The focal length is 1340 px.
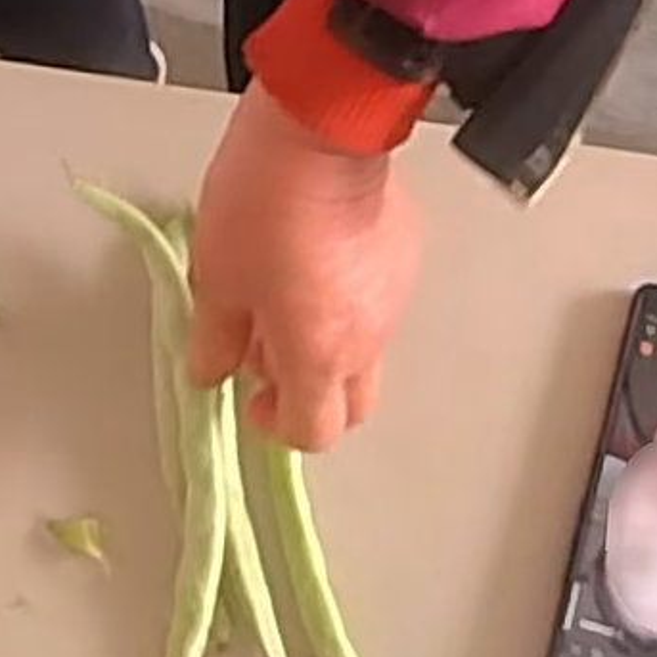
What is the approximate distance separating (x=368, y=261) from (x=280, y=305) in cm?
3.2

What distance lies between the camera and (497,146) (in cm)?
39.1

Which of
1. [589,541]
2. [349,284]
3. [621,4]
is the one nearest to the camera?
[621,4]

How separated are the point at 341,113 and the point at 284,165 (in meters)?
0.03

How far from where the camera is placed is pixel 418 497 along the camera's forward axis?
516mm

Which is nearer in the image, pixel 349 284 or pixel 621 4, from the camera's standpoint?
pixel 621 4

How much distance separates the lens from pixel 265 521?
0.50m

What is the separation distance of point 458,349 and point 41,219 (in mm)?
176

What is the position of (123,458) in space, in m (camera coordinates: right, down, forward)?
(-0.078, 0.050, 0.511)

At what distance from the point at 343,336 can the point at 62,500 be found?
0.15 meters

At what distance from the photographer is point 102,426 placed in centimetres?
51.6

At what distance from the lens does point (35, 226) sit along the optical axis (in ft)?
1.78

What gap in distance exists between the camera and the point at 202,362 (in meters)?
0.46

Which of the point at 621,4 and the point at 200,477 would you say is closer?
the point at 621,4

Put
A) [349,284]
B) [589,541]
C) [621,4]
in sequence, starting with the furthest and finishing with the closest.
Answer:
[589,541]
[349,284]
[621,4]

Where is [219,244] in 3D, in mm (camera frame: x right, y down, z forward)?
(-34, -26, 412)

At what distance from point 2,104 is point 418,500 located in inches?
9.28

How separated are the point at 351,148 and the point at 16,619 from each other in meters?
0.23

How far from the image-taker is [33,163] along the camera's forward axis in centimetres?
54.8

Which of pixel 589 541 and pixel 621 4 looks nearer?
pixel 621 4

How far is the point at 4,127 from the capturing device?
1.815ft

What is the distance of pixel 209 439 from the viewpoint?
498mm

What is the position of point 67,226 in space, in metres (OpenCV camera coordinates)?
(-0.105, -0.041, 0.540)
